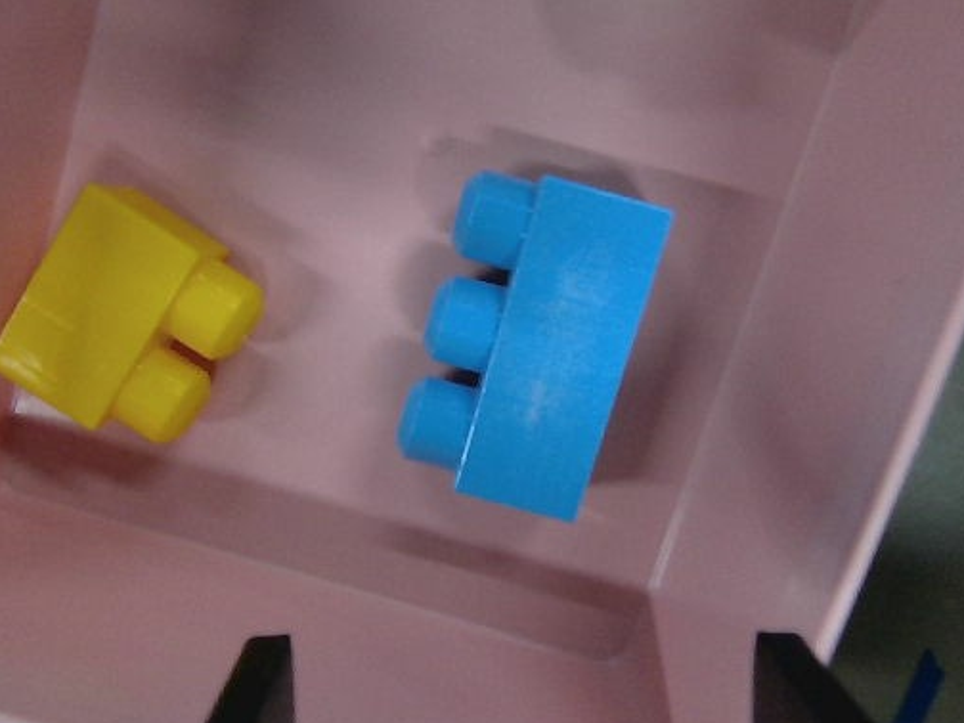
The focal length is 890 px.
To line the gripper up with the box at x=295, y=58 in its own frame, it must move 130 mm up.
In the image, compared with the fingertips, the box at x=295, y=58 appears higher.
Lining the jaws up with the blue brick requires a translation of 11 mm right and 46 mm up.
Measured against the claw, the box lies left.
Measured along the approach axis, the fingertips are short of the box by 128 mm.
